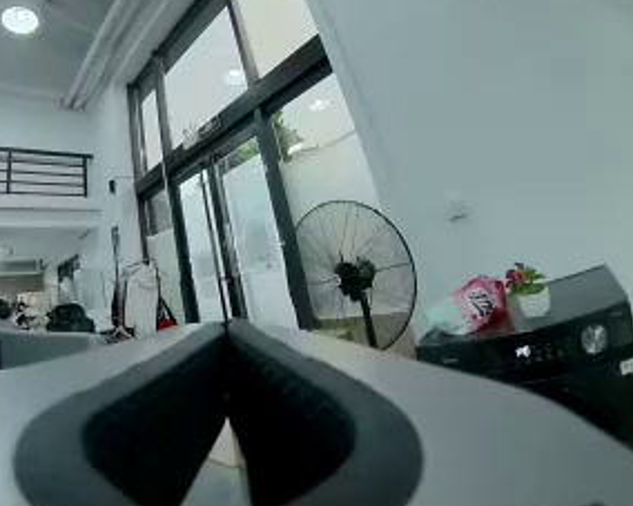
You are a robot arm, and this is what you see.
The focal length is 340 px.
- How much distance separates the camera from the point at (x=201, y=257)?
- Around 3.39 m.
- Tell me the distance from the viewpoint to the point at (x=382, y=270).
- 2.01 m, roughly.
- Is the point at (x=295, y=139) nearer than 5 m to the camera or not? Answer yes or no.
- yes
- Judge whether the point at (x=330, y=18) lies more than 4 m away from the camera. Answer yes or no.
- no
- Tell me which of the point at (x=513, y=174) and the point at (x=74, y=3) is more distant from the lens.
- It would be the point at (x=74, y=3).
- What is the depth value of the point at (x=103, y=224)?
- The point at (x=103, y=224) sits about 4.20 m away.
